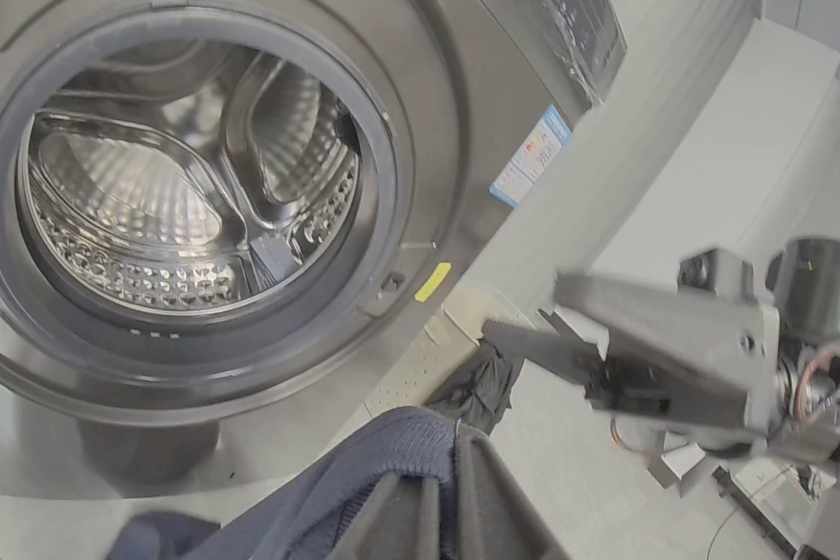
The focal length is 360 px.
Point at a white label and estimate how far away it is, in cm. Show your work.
Position in the image: (548, 138)
Edge pixels: (501, 200), (563, 118)
Size in pixels = √((563 − 501)² + (200 − 118)²) = 103 px
True size ≈ 11.3 cm
Distance from the camera = focal length × true size / size in pixels = 360 × 11.3 / 103 = 39.5 cm
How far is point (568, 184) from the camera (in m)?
1.550
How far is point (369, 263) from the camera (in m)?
0.339
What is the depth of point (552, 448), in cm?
115.9
